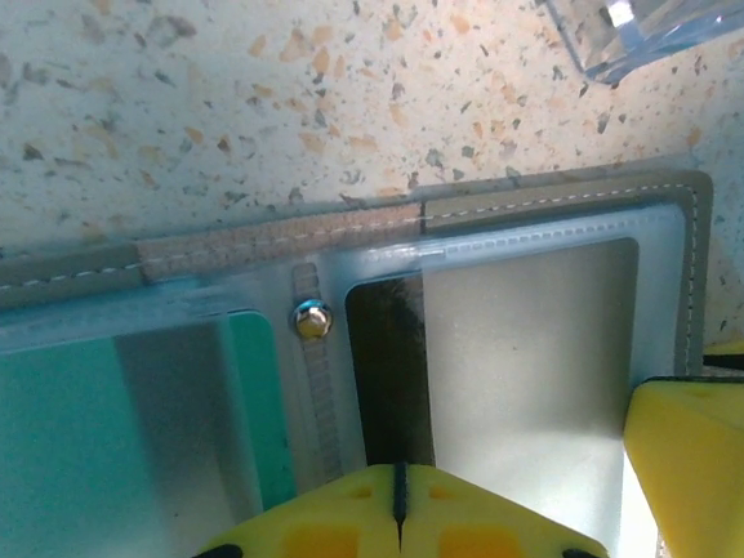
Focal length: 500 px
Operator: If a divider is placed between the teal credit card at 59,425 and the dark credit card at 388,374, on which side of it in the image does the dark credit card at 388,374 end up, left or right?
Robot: Right
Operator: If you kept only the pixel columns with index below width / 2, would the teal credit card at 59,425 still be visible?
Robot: Yes
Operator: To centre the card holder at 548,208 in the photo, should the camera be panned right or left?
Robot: Right
